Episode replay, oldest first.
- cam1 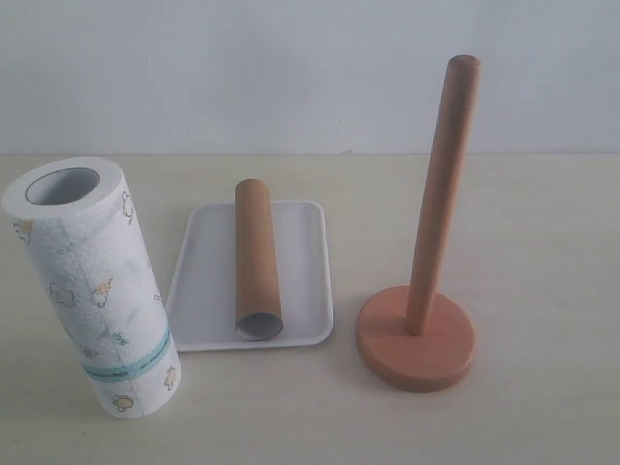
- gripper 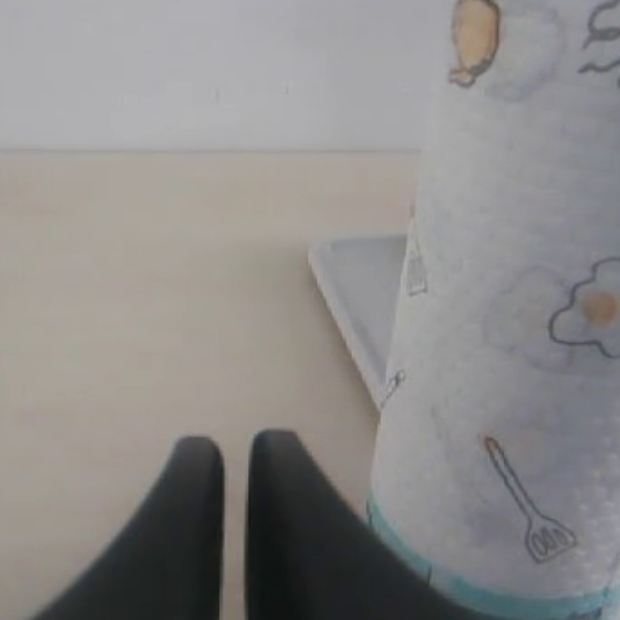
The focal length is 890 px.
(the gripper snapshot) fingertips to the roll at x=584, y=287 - 0.108 m
